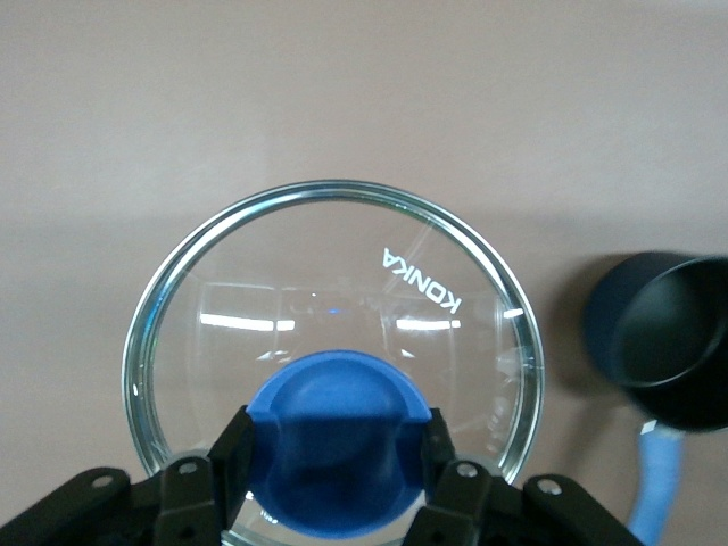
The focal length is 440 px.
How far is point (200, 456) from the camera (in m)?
0.12
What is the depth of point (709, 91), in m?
0.44
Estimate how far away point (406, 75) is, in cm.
44.0
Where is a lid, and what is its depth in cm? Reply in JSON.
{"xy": [312, 267], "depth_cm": 43.7}
